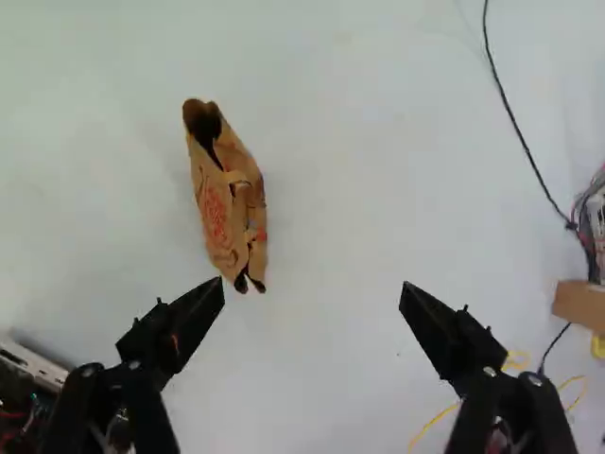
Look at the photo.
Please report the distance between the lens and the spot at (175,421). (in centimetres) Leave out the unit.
79.2
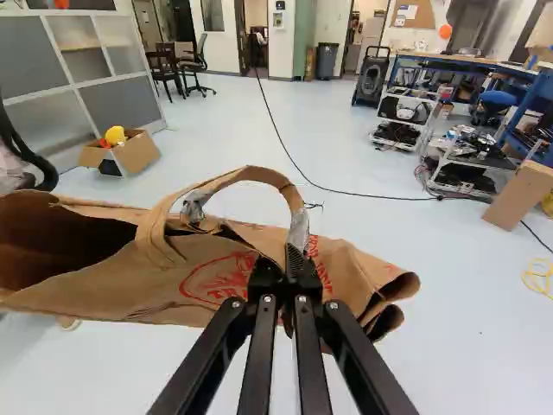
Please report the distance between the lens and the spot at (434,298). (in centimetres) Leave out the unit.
107.4
